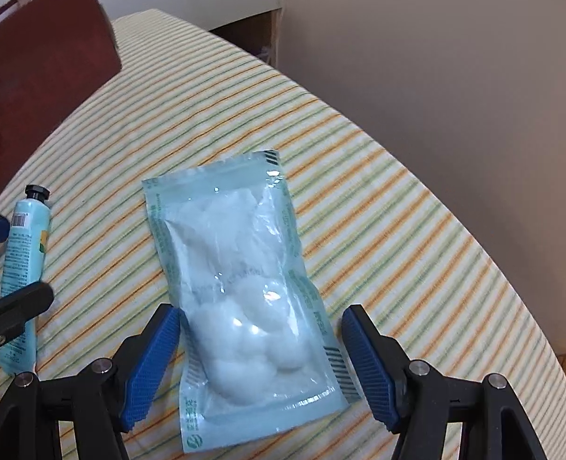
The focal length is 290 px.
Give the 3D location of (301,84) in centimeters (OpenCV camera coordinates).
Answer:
(4.8, -33.6, 61.1)

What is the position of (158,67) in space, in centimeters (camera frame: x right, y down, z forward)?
(-10.1, -13.6, 19.6)

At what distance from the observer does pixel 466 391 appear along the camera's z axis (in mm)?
66

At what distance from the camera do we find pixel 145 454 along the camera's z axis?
96 mm

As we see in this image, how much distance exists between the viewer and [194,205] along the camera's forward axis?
0.461ft

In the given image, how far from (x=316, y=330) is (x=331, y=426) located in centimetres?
4.8

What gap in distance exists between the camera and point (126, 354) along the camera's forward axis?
0.077m

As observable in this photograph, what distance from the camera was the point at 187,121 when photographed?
0.562ft

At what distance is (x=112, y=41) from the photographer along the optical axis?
171mm

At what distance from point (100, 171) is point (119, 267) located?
68mm

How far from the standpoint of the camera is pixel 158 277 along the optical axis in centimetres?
13.2

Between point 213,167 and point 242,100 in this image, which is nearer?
point 213,167

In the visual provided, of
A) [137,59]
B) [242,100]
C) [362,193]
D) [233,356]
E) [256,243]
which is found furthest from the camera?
[137,59]

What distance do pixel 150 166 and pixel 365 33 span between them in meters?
0.433

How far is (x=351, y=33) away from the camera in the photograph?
410mm

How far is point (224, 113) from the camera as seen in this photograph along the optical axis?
6.90 inches

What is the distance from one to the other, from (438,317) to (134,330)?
0.503ft

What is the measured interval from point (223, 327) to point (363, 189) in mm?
104

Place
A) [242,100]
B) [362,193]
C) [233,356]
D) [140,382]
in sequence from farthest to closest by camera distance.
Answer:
[242,100]
[362,193]
[233,356]
[140,382]

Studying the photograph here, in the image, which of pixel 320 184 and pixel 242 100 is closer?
pixel 320 184

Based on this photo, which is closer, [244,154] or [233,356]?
[233,356]

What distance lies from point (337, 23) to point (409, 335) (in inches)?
20.08

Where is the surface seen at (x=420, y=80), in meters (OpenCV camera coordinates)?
(0.221, -0.232, 0.375)
